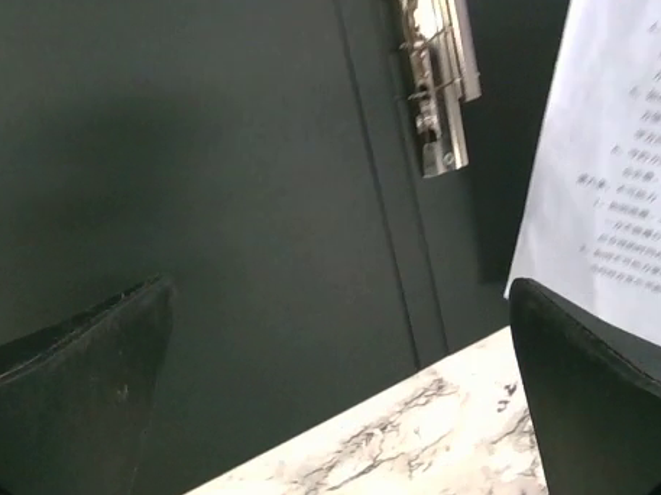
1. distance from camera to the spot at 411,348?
313 mm
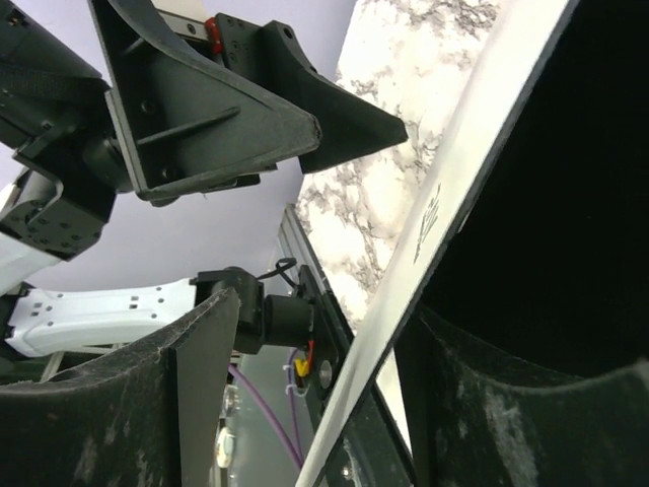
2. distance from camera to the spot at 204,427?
97 mm
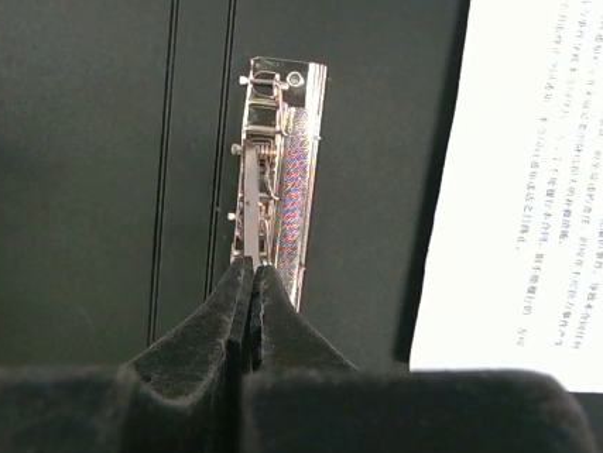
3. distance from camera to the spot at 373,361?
222 mm
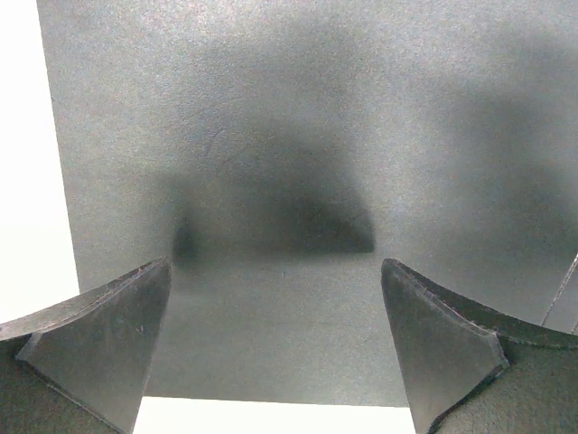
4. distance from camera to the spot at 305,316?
177 mm
